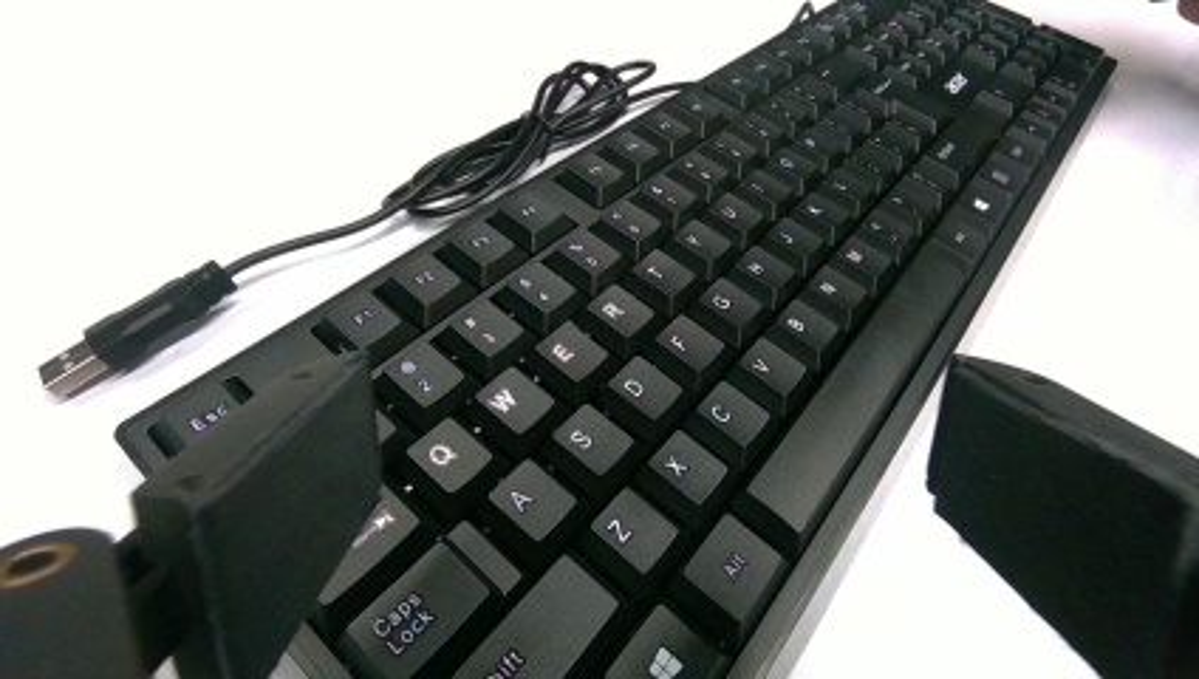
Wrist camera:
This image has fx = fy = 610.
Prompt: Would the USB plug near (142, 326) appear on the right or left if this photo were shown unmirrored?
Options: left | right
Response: left

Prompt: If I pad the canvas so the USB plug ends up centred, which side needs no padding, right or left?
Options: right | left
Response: right

